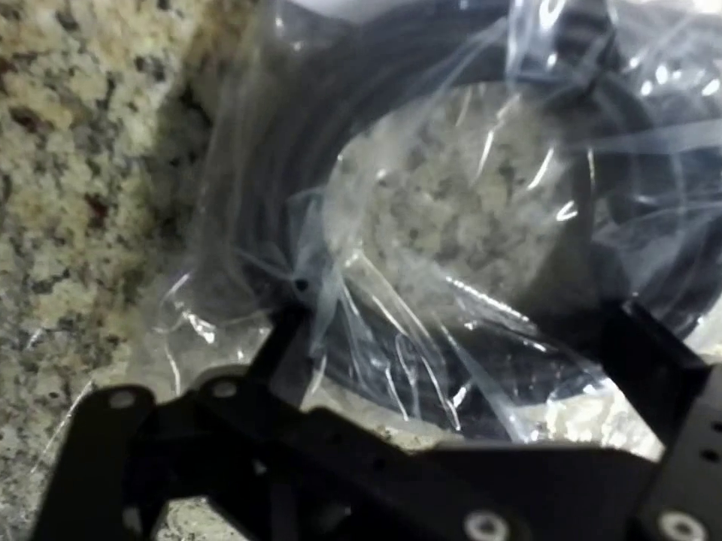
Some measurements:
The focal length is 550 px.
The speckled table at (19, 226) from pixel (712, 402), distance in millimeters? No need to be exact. 174
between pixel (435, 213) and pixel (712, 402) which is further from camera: pixel (435, 213)
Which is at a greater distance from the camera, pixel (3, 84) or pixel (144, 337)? pixel (144, 337)
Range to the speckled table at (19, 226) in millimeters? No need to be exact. 155
